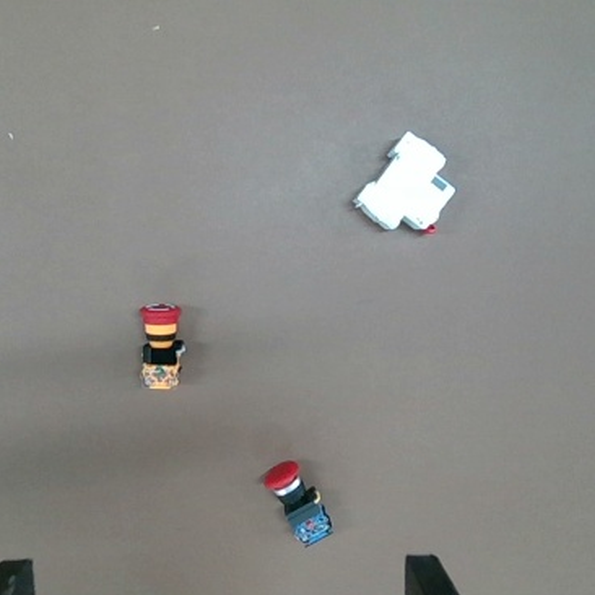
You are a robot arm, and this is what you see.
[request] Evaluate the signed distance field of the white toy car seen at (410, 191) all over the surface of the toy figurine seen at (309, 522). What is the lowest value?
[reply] 23.8 centimetres
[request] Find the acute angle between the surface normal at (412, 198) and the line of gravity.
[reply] 0 degrees
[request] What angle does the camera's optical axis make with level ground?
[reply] 84 degrees
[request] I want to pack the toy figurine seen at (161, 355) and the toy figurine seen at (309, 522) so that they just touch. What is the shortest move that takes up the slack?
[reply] 12.5 centimetres
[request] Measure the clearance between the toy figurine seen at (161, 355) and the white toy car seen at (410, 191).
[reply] 18.5 centimetres
